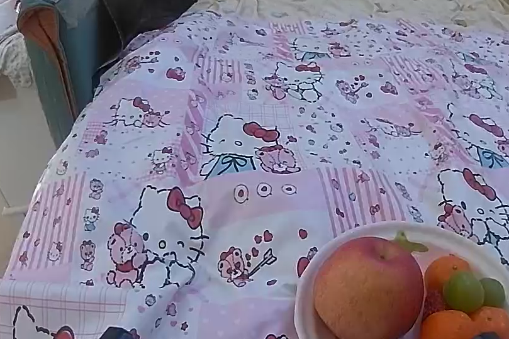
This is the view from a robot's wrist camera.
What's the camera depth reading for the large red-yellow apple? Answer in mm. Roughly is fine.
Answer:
246 millimetres
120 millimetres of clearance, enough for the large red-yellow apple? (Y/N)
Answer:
Y
